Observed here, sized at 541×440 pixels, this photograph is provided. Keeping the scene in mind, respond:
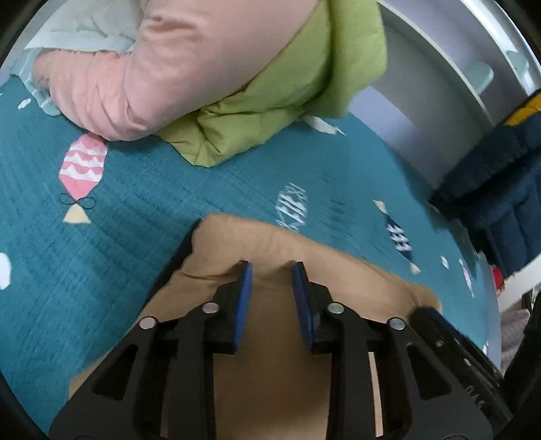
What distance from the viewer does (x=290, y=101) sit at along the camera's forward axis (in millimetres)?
228

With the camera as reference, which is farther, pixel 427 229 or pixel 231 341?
pixel 427 229

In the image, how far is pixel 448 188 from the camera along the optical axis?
17.44 inches

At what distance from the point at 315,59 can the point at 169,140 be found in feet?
0.632

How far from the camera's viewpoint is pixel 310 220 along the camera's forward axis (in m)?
0.255

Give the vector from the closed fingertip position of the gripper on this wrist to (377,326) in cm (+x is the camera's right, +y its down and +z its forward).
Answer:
(4.6, 1.1, -5.8)

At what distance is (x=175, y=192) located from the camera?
7.98 inches

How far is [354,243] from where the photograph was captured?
0.269m

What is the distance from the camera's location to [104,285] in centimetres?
13.1

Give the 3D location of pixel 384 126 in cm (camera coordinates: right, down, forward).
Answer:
(38.7, -31.9, 58.5)

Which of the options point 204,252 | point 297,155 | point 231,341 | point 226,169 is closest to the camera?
point 231,341

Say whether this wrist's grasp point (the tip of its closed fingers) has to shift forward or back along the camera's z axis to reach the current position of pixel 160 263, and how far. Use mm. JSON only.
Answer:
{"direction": "forward", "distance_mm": 33}

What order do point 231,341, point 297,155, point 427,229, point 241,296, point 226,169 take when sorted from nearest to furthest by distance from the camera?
point 231,341 → point 241,296 → point 226,169 → point 297,155 → point 427,229

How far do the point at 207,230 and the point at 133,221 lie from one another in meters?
0.096

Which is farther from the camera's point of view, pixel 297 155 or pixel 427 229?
pixel 427 229

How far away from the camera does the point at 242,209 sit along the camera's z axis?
22.2cm

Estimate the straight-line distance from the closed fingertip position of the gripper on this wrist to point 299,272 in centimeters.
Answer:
2.6

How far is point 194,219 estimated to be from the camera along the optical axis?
197 mm

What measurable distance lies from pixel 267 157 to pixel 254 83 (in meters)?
0.123

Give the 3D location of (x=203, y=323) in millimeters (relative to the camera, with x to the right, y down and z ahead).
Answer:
(-25, 38, 68)

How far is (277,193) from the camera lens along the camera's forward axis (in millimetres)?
255

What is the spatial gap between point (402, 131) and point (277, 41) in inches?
25.64

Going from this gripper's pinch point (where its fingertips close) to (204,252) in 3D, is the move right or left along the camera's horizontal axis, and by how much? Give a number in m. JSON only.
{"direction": "left", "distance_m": 0.042}

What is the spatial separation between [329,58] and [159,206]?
24.7cm

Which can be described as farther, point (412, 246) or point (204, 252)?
point (412, 246)

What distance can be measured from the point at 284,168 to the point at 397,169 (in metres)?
0.435

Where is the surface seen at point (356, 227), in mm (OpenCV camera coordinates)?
(126, 12, 290)
